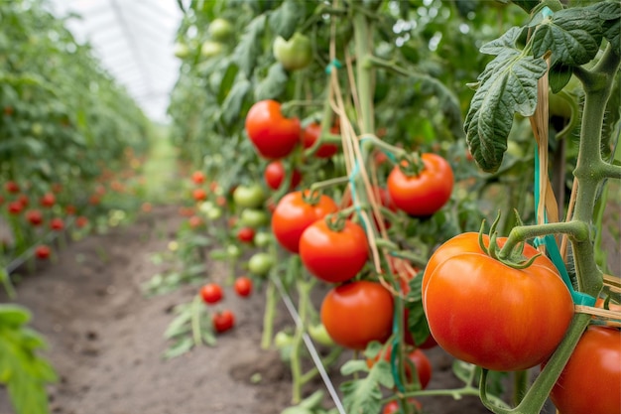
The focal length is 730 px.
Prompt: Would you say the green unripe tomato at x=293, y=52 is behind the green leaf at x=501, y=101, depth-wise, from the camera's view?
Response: yes

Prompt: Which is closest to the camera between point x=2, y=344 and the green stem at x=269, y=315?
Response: point x=2, y=344

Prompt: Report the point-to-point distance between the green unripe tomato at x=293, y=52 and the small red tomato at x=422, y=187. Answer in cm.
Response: around 23.3 centimeters

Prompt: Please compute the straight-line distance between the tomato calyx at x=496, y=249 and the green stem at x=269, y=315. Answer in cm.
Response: around 92.3 centimeters

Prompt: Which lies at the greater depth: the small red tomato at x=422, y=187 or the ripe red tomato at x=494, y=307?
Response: the small red tomato

